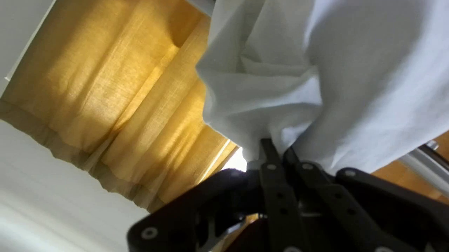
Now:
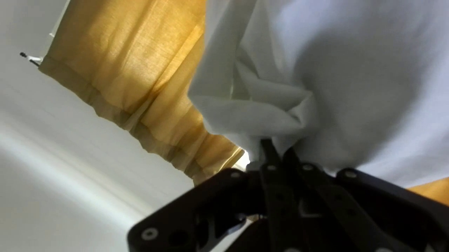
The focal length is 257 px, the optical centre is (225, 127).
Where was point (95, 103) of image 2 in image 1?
[52, 144]
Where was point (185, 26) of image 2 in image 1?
[145, 67]
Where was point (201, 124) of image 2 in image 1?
[164, 158]
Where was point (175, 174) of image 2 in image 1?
[137, 213]
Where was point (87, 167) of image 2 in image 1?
[40, 213]
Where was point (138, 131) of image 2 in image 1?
[98, 170]
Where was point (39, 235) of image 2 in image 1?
out of view
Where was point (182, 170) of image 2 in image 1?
[145, 207]
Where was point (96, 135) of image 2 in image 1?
[53, 178]
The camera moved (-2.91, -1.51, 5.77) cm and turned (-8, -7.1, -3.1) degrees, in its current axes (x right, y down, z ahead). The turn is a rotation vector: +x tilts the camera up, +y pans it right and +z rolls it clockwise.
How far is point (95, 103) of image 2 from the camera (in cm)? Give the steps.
Same point in image 1: (52, 144)
Lens distortion: small
Without the rotation = (52, 144) rotated by (8, 7.1, 3.1) degrees = (95, 100)
Shift in y = 100 − 103 = -3 px, too small to triangulate
Depth ≈ 103.7 cm
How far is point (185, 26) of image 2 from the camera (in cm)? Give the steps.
Same point in image 1: (145, 67)
Lens distortion: small
Without the rotation = (145, 67) rotated by (8, 7.1, 3.1) degrees = (180, 27)
Shift in x = 180 − 185 = -5 px, too small to triangulate
Depth ≈ 100.5 cm
